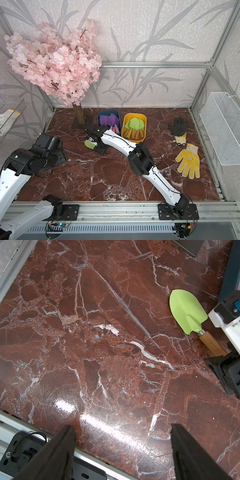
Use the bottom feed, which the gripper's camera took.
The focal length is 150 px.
### Is the gripper going to be short of the loose green shovel located at (x=188, y=312) even after moving 43 cm in the direction it points? Return a boolean.
False

### left or right of the gripper, the loose green shovel located at (x=188, y=312)?
right

### Find the gripper-frame vertical offset from the pointing axis to the loose green shovel located at (x=188, y=312). Measure in centimetres. No need to be exact. Number only. Use signs: + is down.
-1

